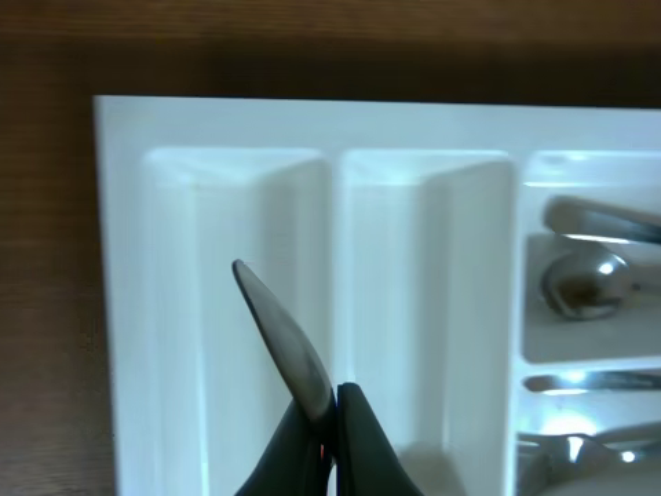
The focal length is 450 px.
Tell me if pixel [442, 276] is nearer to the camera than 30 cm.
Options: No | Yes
Yes
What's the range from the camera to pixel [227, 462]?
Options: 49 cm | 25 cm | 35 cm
25 cm
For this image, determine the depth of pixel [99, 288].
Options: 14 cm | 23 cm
23 cm
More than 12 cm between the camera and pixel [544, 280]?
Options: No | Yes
Yes
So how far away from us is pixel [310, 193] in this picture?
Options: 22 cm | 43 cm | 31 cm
22 cm
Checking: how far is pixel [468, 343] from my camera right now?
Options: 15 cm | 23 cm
23 cm
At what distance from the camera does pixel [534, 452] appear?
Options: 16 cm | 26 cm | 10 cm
26 cm
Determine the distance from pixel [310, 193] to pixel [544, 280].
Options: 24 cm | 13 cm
13 cm
